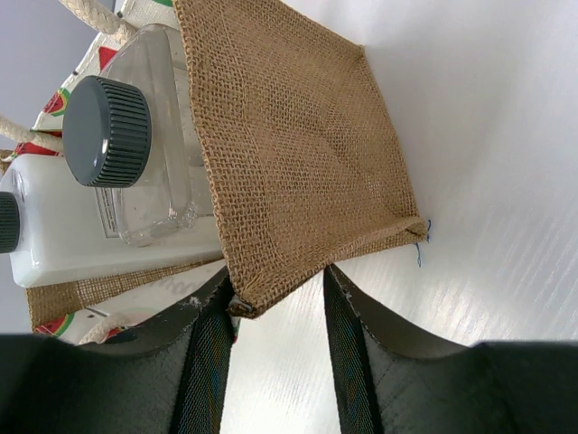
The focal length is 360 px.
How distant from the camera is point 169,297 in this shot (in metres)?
0.249

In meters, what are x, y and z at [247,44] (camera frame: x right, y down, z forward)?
(-0.016, -0.068, 0.138)

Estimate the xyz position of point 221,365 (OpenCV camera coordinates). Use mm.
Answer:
(-20, 44, 106)

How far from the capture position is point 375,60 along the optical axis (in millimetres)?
234

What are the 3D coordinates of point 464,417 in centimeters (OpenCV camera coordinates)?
(2.0, 2.2, 3.9)

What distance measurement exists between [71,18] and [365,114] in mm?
502

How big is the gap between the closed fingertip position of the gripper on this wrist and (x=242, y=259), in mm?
40

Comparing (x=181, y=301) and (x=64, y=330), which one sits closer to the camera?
(x=181, y=301)

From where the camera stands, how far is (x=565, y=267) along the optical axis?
0.176m

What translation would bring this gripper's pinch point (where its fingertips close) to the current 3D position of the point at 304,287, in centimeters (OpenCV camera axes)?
(1.6, 3.3, 12.6)

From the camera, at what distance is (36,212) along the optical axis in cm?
19.6

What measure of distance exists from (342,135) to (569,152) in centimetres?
11.3

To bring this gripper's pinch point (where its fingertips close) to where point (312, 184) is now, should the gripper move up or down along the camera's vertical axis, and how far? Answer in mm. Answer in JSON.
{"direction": "up", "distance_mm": 35}

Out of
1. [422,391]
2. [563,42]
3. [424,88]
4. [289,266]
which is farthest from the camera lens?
[424,88]

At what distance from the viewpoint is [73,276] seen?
21.6cm

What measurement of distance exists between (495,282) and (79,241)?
24.1 cm

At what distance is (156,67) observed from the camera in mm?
113

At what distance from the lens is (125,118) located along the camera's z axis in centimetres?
10.4

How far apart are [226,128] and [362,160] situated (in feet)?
0.317

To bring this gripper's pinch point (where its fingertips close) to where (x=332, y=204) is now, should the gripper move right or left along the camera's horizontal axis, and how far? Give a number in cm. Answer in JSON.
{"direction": "right", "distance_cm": 2.3}

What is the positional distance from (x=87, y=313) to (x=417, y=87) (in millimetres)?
258

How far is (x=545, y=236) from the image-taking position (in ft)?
0.593

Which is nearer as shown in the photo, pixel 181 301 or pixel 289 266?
pixel 181 301

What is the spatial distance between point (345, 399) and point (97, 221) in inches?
7.51

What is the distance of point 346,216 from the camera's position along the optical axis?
0.165 metres

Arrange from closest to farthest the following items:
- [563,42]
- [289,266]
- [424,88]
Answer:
[289,266] < [563,42] < [424,88]

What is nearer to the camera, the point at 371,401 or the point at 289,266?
the point at 371,401
